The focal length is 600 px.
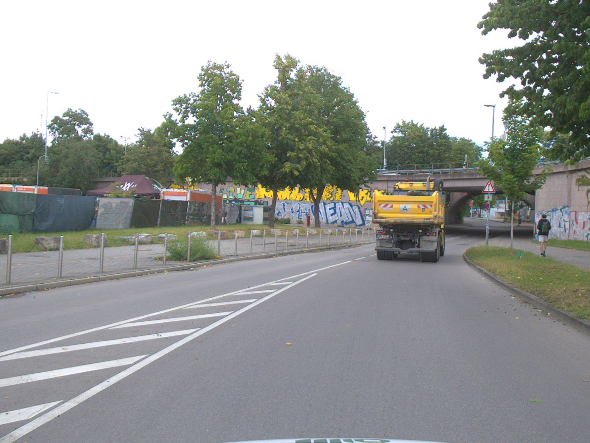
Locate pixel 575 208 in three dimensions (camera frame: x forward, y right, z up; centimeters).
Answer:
(4273, 2040, 92)

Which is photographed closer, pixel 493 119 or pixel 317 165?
pixel 493 119

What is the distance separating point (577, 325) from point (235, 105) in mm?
31805

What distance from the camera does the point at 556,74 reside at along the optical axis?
11.3m

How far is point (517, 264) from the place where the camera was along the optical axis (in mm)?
18559

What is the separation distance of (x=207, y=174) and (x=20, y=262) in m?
21.6

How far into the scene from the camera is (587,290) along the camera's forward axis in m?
11.3

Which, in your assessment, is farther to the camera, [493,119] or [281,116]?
[281,116]

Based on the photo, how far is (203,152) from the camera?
119 feet

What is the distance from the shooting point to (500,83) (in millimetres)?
12266

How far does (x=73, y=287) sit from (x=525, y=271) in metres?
11.8

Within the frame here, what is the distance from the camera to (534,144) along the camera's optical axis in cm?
2466

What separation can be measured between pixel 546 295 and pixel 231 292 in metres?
6.29

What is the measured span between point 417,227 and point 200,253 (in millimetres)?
8768

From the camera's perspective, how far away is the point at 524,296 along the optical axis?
12.1m

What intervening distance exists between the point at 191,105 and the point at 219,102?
172cm

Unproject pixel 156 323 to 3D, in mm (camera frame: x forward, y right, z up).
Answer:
(8656, -2002, -1397)

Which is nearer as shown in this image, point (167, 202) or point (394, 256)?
point (394, 256)

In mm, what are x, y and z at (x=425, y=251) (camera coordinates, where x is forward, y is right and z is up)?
(23243, 5114, -1144)

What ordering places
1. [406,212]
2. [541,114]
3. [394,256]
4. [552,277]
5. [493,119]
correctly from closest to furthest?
[541,114] < [552,277] < [406,212] < [394,256] < [493,119]

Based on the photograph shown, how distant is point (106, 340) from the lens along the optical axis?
734cm

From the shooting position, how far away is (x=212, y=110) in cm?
3423

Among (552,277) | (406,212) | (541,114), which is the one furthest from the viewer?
(406,212)
